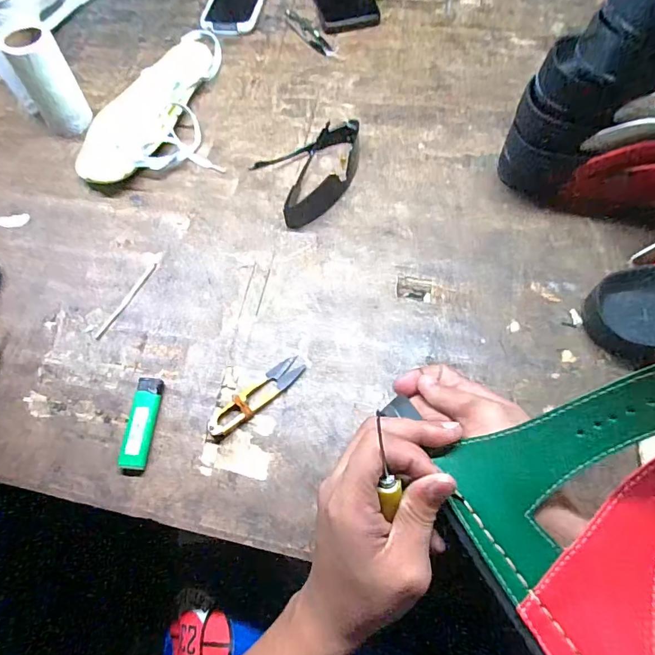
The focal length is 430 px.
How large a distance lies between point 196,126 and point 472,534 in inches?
20.34

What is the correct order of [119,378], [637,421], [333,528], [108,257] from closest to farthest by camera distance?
[637,421]
[333,528]
[119,378]
[108,257]

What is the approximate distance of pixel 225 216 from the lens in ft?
1.561

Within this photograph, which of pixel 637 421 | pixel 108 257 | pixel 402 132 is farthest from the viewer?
pixel 402 132

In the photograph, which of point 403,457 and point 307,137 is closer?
point 403,457

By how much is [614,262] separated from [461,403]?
0.269 meters

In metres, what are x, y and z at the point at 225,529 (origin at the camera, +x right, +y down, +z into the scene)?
(-0.082, 0.162, 0.325)

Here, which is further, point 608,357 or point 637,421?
point 608,357

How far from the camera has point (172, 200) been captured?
48.5 cm

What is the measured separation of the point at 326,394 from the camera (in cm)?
38.1

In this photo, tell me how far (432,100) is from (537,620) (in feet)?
1.742

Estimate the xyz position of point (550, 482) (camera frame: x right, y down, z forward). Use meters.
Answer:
(0.115, 0.082, 0.228)

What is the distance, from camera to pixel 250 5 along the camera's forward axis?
2.057ft

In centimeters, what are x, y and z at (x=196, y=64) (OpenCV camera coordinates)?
(-16.9, -33.2, 56.5)

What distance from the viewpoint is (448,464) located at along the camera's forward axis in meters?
0.250

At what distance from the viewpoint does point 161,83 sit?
53.2cm

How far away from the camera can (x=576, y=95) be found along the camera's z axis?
1.283ft

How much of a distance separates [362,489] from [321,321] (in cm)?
20.9

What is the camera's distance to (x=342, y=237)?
0.461 metres

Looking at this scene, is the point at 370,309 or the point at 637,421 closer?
the point at 637,421

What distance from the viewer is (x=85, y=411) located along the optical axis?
1.223 ft

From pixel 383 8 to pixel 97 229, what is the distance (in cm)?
48.5

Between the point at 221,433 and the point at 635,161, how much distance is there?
42.6 cm
